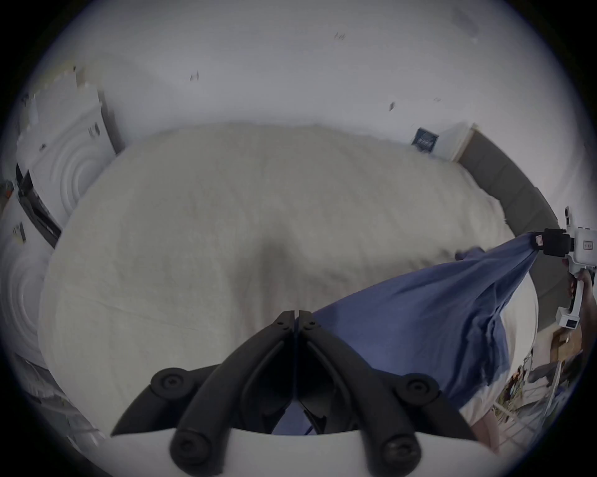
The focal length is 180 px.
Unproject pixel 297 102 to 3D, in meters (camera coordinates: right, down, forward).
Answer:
(-0.005, -0.655, 0.674)

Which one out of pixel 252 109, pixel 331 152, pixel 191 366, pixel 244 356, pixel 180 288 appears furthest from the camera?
pixel 252 109

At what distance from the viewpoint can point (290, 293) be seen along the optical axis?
26.4 centimetres

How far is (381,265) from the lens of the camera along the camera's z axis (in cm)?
30.9

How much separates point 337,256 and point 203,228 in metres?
0.26

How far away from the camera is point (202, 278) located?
258 mm

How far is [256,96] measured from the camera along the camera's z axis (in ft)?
2.10

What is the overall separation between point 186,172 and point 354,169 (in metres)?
0.49

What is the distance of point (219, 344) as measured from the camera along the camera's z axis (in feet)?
0.68

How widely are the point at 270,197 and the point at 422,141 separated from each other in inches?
41.17

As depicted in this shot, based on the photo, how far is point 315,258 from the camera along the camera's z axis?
30.2 cm

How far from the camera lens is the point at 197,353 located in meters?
0.20

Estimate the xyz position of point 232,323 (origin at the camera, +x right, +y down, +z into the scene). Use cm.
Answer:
(-9.7, 12.3, 22.9)

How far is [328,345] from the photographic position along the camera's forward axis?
0.07m

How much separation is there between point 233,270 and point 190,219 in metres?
0.16

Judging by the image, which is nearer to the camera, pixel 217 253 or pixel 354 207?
pixel 217 253

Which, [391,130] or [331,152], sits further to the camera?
[391,130]

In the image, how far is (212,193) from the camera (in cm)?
36.7

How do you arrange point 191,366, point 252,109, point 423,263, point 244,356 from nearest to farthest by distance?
point 244,356
point 191,366
point 423,263
point 252,109

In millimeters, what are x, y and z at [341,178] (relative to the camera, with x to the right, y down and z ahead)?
(115, -164, 449)

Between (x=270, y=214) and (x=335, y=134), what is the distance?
1.824 ft

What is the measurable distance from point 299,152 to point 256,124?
321 mm
